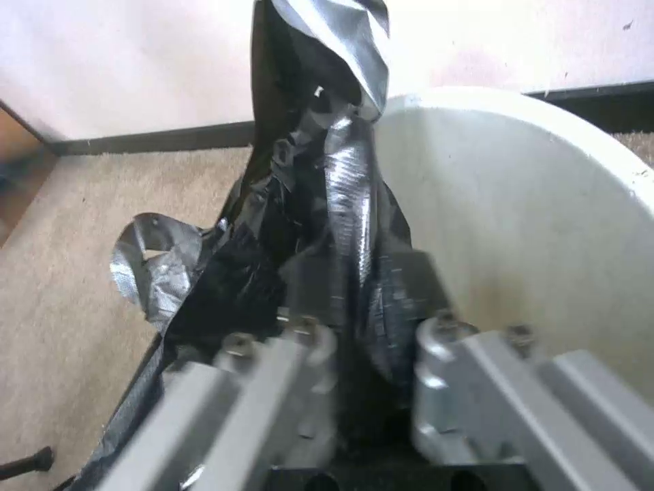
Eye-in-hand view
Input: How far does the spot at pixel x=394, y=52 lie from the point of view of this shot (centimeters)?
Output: 47.8
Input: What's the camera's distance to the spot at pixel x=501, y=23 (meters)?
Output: 0.404
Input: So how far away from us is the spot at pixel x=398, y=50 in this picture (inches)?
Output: 18.7
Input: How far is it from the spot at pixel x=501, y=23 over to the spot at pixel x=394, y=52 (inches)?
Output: 5.4
